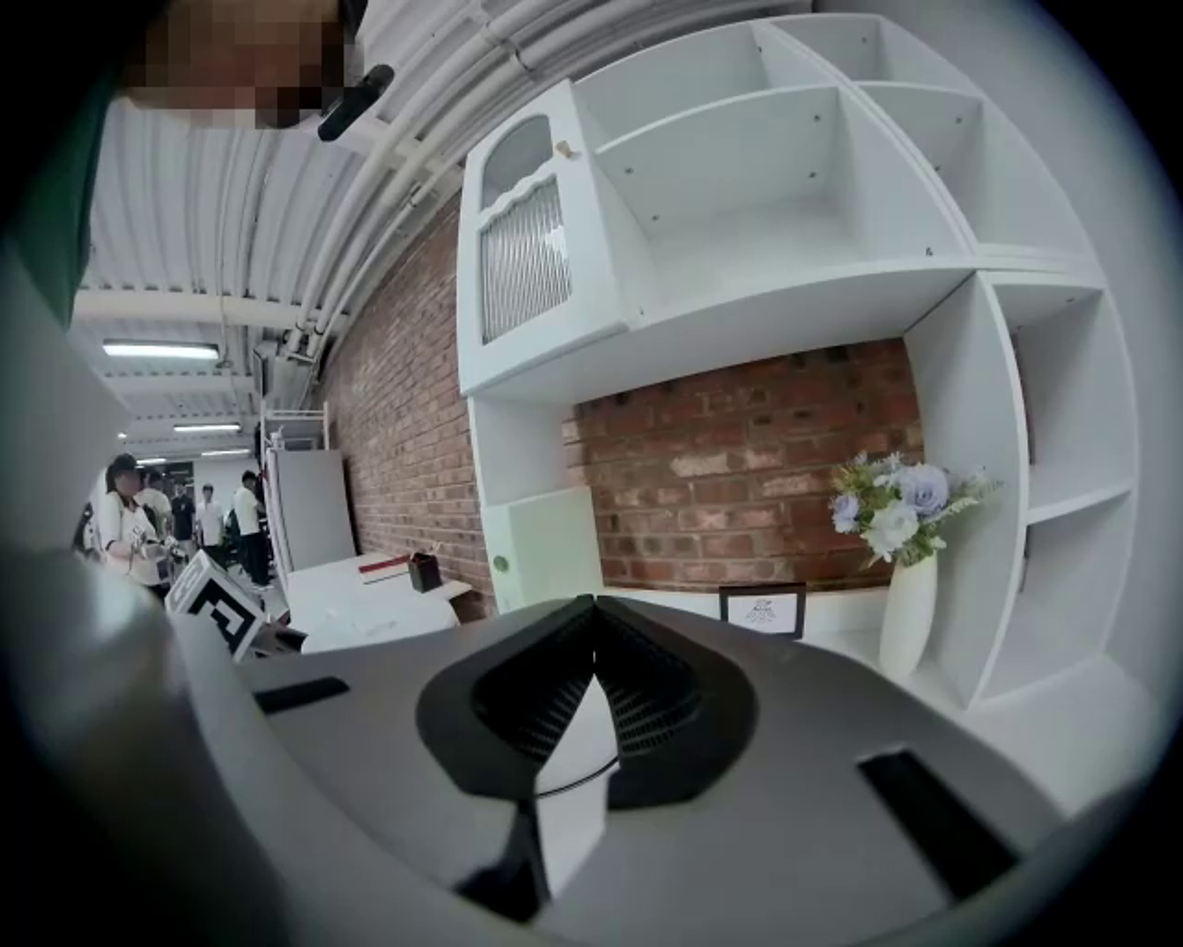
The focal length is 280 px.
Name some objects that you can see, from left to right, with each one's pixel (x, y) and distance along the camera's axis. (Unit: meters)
black pen holder: [424, 572], 0.896 m
black picture frame: [727, 594], 0.455 m

